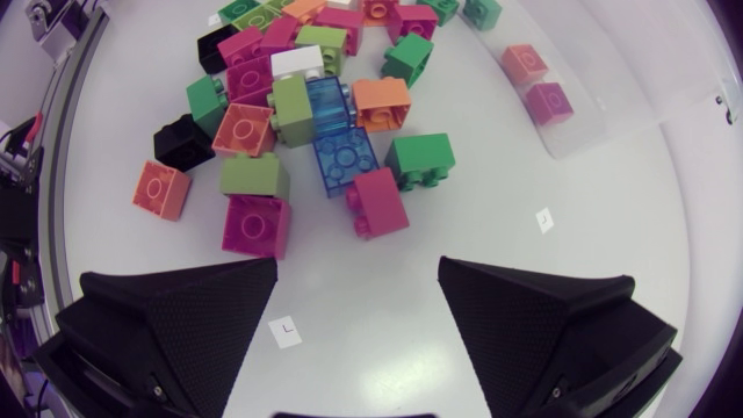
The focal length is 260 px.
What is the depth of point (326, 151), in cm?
14.2
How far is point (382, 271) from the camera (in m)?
0.15
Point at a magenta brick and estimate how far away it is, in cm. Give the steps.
Position in the image: (380, 202)
Opposite edges: (364, 173), (384, 233)
Size in the image = sqrt((384 - 364)**2 + (233 - 173)**2) = 63 px
Actual size ~ 3.1 cm
Depth = focal length * actual size / size in the image = 260 * 3.1 / 63 = 12.8 cm
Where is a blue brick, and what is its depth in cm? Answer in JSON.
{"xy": [340, 151], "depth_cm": 14.4}
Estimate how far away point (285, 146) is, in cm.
16.3
